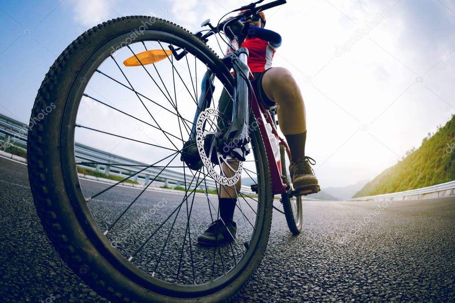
[request] How far from the camera would you say the suspension fork located at (239,110) is?
[a] 144.8 cm
[b] 102.2 cm
[reply] [b]
[request] How far from the camera would you say the brown cycling shoe located at (304,175) is?
[a] 137.0 cm
[b] 274.5 cm
[reply] [a]
[request] How far from the camera would you say the black sock located at (296,145) is?
[a] 141.5 cm
[b] 64.9 cm
[reply] [a]
[request] How far from the camera would you say the point at (86,72) is?
[a] 132.7 cm
[b] 14.1 cm
[c] 62.9 cm
[d] 29.8 cm
[reply] [c]
[request] How far from the camera would you say the point at (111,33) is?
[a] 135.6 cm
[b] 16.8 cm
[c] 67.6 cm
[d] 33.7 cm
[reply] [c]
[request] How far from the camera would you say the point at (72,81) is?
[a] 107.2 cm
[b] 34.4 cm
[c] 60.7 cm
[d] 189.1 cm
[reply] [c]
